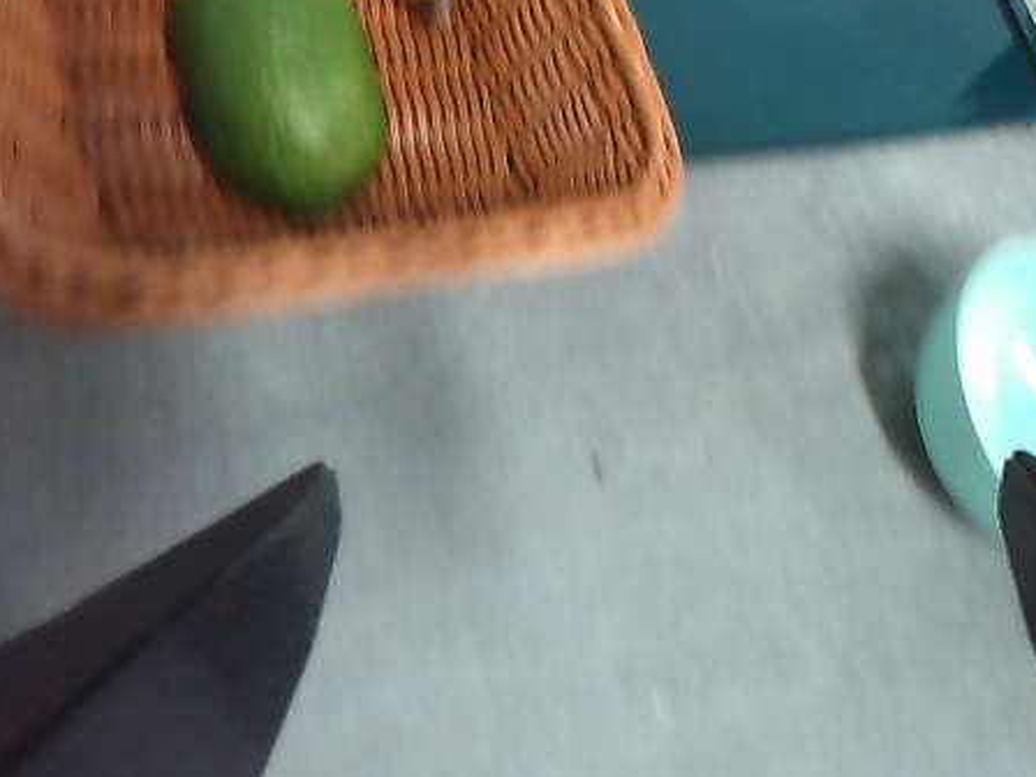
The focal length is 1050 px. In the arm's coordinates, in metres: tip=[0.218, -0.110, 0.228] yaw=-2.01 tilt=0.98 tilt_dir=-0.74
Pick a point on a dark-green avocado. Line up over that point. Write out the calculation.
Dark-green avocado: at (276, 77)
Spot straight below the gripper: (361, 718)
Error right in the image ≈ -0.059 m
Error up in the image ≈ 0.148 m
Image right, in the arm's axes = (cos(yaw), sin(yaw)) = (cos(-2.01), sin(-2.01)) = (-0.425, -0.905)
Image up, in the arm's axes = (-sin(yaw), cos(yaw)) = (0.905, -0.425)
Move = error right × image right + error up × image up = -0.059 × (-0.425, -0.905) + 0.148 × (0.905, -0.425) = (0.159, -0.010) m
Goal = tip + move = (0.218, -0.110) + (0.159, -0.010) = (0.377, -0.120) m
Distance to move = √(0.159² + (-0.010)²) = 0.159 m
Lined up before moving (within 0.02 m)? 0.159 ≥ 0.02, so no
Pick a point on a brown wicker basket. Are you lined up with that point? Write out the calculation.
Brown wicker basket: at (542, 119)
Spot straight below the gripper: (361, 718)
Error right in the image ≈ 0.025 m
Error up in the image ≈ 0.185 m
Image right, in the arm's axes = (cos(yaw), sin(yaw)) = (cos(-2.01), sin(-2.01)) = (-0.425, -0.905)
Image up, in the arm's axes = (-sin(yaw), cos(yaw)) = (0.905, -0.425)
Move = error right × image right + error up × image up = 0.025 × (-0.425, -0.905) + 0.185 × (0.905, -0.425) = (0.157, -0.101) m
Goal = tip + move = (0.218, -0.110) + (0.157, -0.101) = (0.375, -0.211) m
Distance to move = √(0.157² + (-0.101)²) = 0.187 m
Lined up (within 0.02 m)? 0.187 ≥ 0.02, so no
